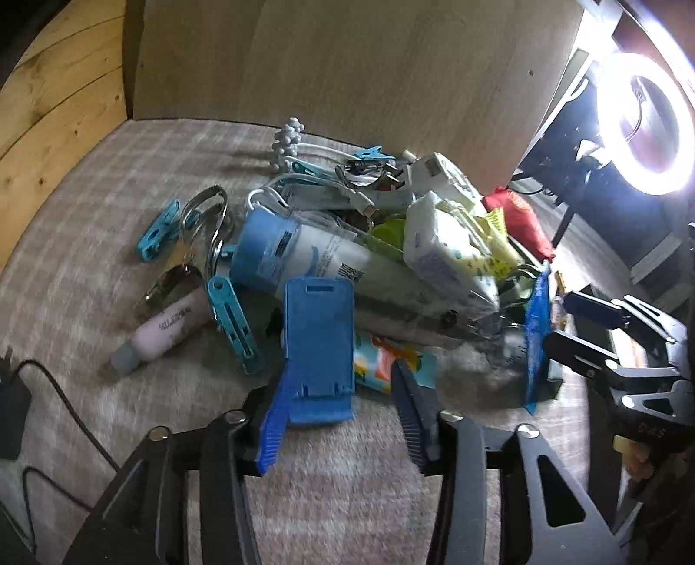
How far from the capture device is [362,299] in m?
0.146

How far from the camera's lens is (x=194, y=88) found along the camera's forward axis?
8.63 inches

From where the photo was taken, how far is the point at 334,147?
279 mm

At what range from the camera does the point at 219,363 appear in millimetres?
136

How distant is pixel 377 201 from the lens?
17.8 cm

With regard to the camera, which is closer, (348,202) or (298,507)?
(298,507)

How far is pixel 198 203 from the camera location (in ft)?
0.528

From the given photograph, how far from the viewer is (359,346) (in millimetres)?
151

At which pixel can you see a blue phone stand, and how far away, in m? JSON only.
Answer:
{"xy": [318, 343], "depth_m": 0.129}

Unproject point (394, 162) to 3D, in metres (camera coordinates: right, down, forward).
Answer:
(0.057, -0.148, 0.269)

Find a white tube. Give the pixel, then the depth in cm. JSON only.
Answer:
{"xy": [348, 265], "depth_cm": 13.9}

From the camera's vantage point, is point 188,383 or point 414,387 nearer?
point 414,387

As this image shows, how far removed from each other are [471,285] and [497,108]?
10.83 inches

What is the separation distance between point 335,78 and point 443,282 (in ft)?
0.856

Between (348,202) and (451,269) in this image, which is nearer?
(451,269)

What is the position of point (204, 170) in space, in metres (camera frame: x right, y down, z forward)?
(-0.130, -0.117, 0.206)

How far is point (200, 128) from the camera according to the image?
9.49 inches

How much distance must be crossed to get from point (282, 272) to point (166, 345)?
7.7 cm

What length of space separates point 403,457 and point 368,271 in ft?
0.370
